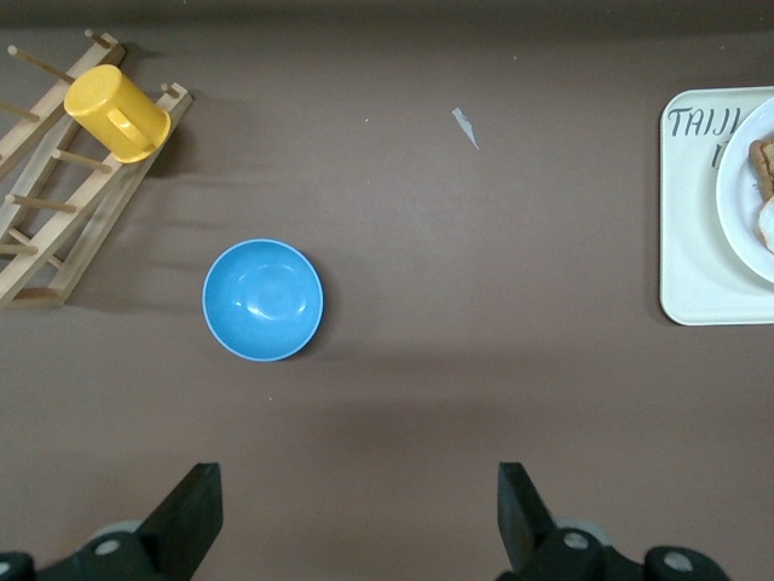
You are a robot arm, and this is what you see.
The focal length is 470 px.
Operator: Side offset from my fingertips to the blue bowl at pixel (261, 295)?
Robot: left: 14.3 cm
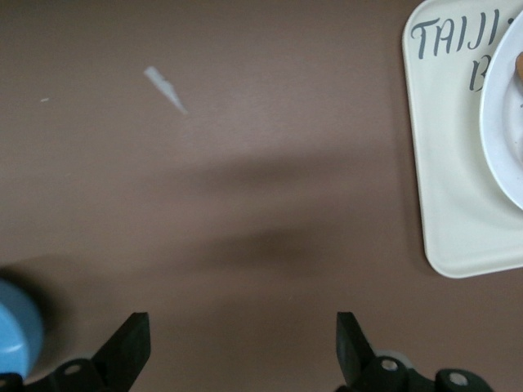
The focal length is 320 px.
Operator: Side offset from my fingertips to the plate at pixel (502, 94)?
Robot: right: 23.2 cm
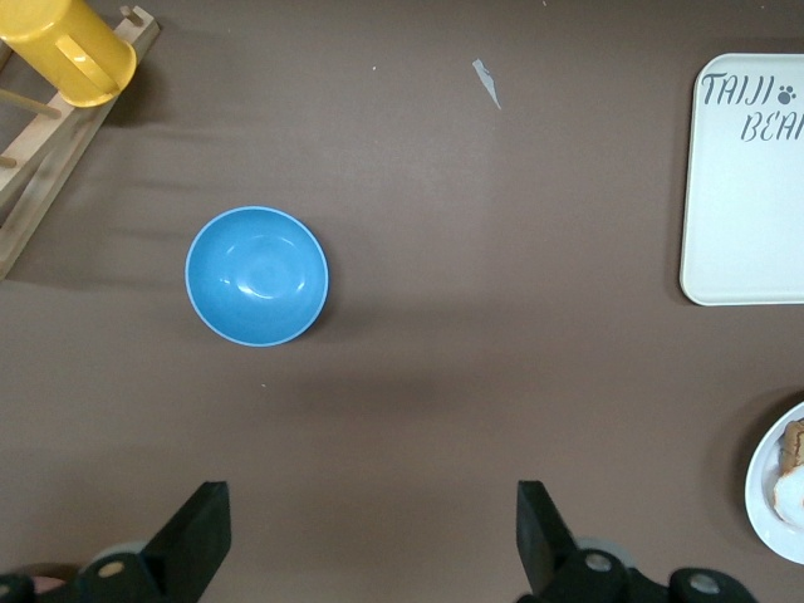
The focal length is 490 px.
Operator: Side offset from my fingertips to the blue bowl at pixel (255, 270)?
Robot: left: 14.6 cm
